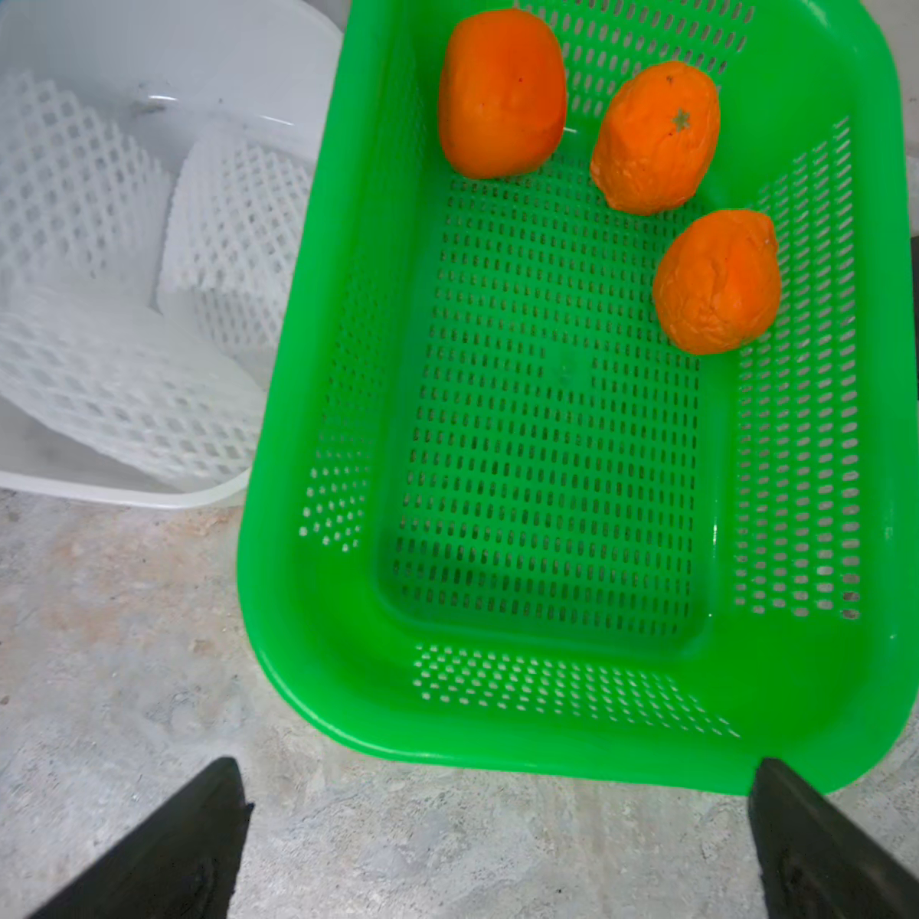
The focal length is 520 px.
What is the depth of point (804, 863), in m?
0.077
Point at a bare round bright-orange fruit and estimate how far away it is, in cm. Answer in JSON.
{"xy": [719, 289], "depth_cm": 26.8}
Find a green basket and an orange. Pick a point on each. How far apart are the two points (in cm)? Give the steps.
Green basket: at (581, 557), depth: about 29.0 cm
Orange: at (505, 90), depth: about 26.6 cm
Gap across the image: about 23.1 cm
Depth gap = 29.0 - 26.6 = 2.4 cm
Distance = sqrt(gap across the image^2 + depth gap^2) = sqrt(23.1^2 + 2.4^2) = 23.2 cm
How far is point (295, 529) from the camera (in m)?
0.189
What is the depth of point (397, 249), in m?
0.272
